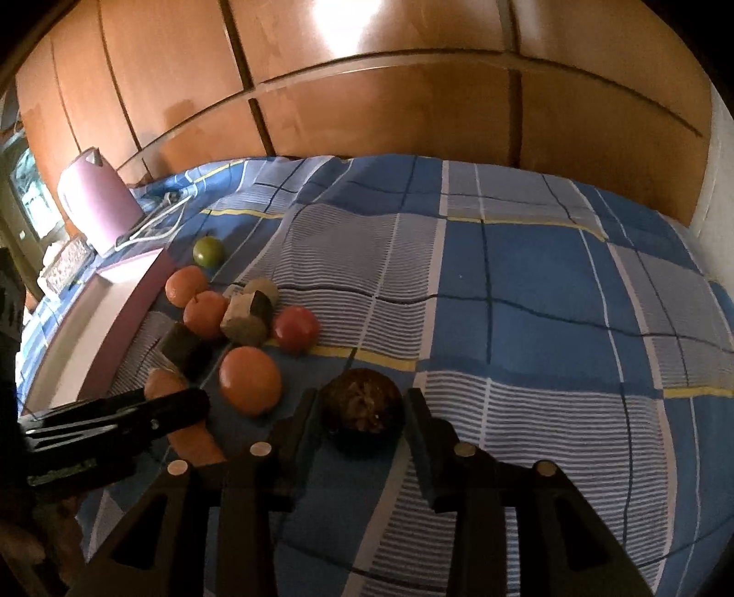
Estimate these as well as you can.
- distance camera to the spot at pixel (x=322, y=219): 9.8 inches
- distance camera to the dark brown round fruit at (x=363, y=404): 4.6 inches
- distance camera to the spot at pixel (x=430, y=430): 3.5 inches
- distance camera to the spot at pixel (x=540, y=223): 8.1 inches
- distance camera to the spot at pixel (x=347, y=159): 15.2 inches
- distance camera to the spot at pixel (x=227, y=233): 11.6 inches
- range to the spot at pixel (x=261, y=190): 12.4 inches
